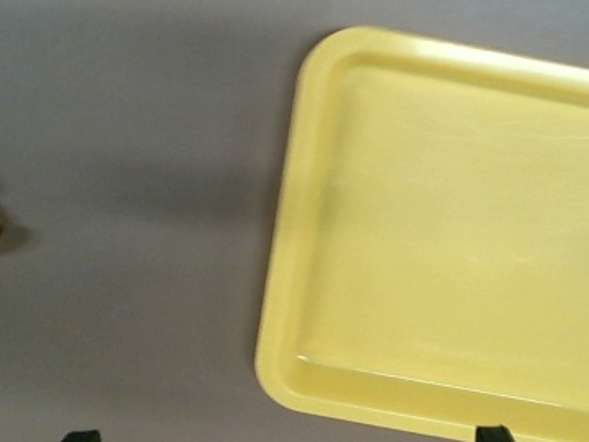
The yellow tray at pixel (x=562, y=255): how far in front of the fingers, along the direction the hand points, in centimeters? Around 26.5 cm to go.
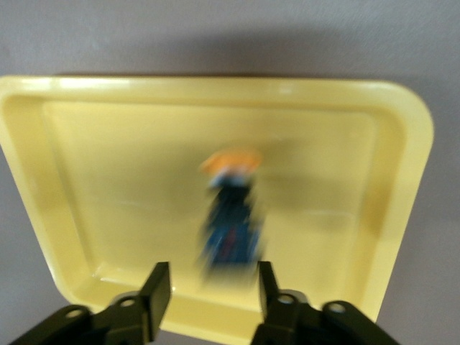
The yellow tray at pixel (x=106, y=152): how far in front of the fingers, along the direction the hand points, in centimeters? Around 9.8 cm to go.
